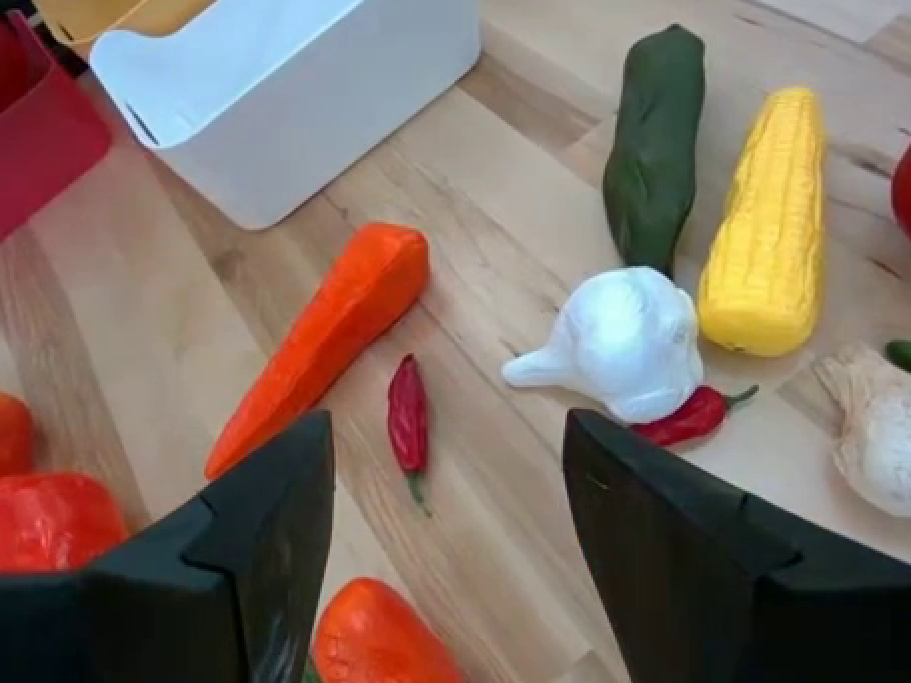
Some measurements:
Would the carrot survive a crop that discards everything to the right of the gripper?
yes

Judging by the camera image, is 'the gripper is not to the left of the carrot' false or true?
true

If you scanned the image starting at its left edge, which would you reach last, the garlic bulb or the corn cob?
the corn cob

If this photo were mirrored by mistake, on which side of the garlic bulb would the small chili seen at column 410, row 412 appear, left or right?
right

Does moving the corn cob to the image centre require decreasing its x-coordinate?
yes

